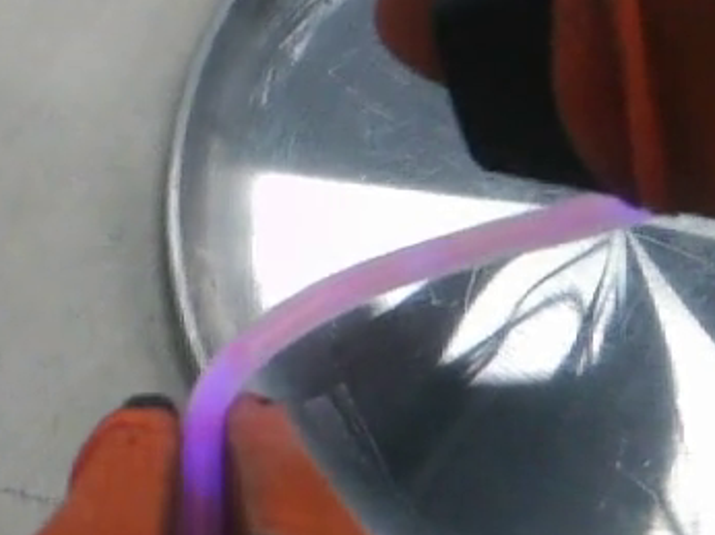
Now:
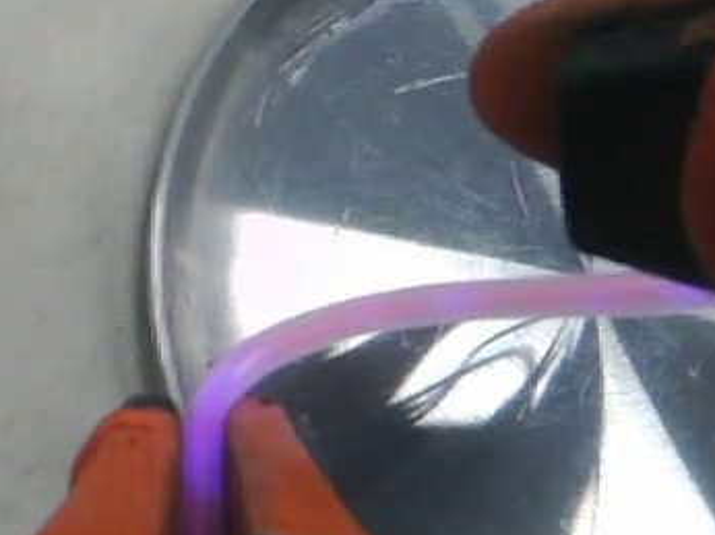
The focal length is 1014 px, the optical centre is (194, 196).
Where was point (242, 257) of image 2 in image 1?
[258, 233]
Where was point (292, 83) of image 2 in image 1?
[294, 58]
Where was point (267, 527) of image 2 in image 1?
on the gripper
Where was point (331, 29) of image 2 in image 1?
out of view
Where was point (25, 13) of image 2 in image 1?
[25, 24]
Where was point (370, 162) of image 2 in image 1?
[382, 125]
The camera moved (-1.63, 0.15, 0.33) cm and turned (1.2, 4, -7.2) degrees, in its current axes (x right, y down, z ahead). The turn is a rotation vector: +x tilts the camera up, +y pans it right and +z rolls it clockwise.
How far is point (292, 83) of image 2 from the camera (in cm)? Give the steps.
In image 1: (294, 58)
Lens distortion: small
With the camera's turn undone = (294, 58) rotated by (-1.2, -4, 7.2) degrees = (238, 89)
Disparity in x = 238 − 292 = -54 px
Pixels from centre = 238 − 194 = 44 px
Depth = (focal length × move right − pixels from centre × move ahead) ÷ disparity = (1014 × (-1.63) − 44 × 0.33) ÷ (-54) = (-1652.82 − 14.52) ÷ (-54) = -1667.34 ÷ (-54) = 30.9 cm
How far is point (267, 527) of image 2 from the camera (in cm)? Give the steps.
In image 1: it moves with the camera, so can't triangulate
Depth ≈ 8.6 cm
